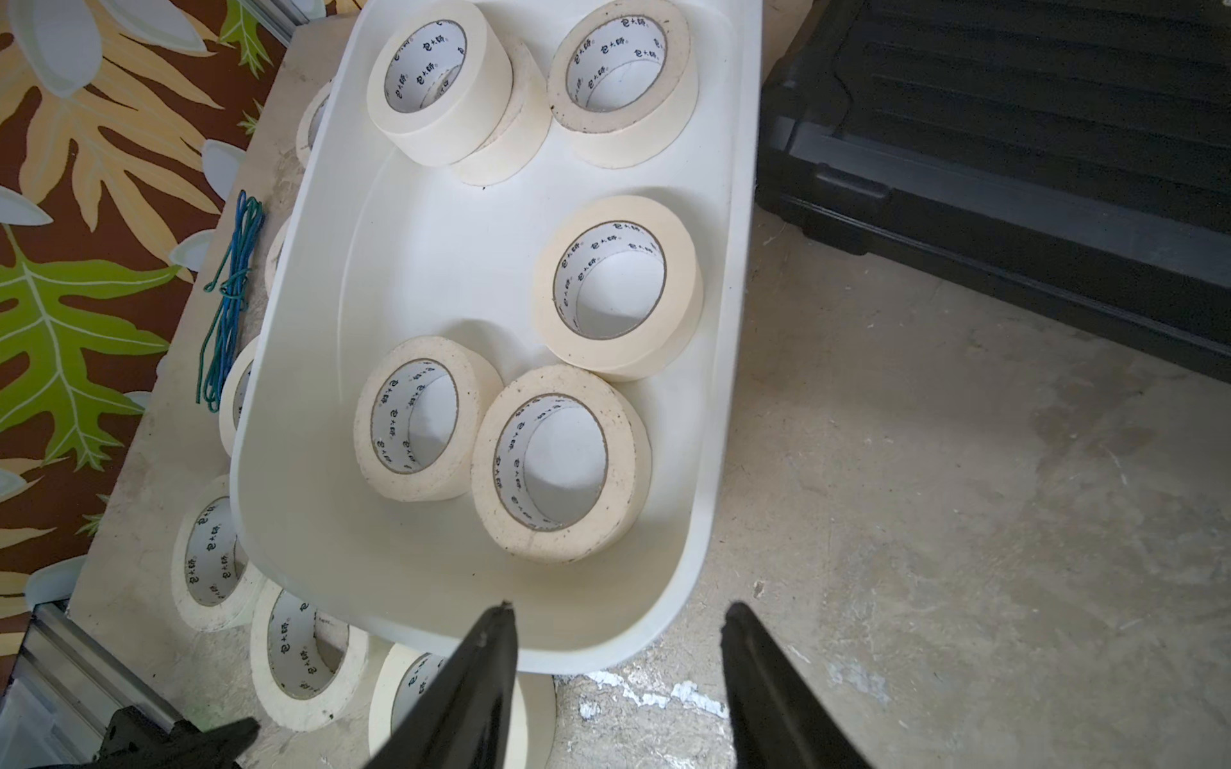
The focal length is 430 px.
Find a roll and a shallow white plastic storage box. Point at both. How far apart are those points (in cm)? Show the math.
Roll: pixel (622, 75), depth ≈ 36.6 cm
Shallow white plastic storage box: pixel (408, 257), depth ≈ 39.7 cm
Difference across the image ≈ 23.8 cm
Depth difference = 39.7 − 36.6 = 3.1 cm
Total distance = √(difference across the image² + depth difference²) = √(23.8² + 3.1²) = 24.0 cm
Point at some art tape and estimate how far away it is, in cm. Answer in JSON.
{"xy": [561, 446], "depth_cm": 31.2}
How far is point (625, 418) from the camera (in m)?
0.262
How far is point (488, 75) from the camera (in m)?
0.327
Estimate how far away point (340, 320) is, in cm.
35.2
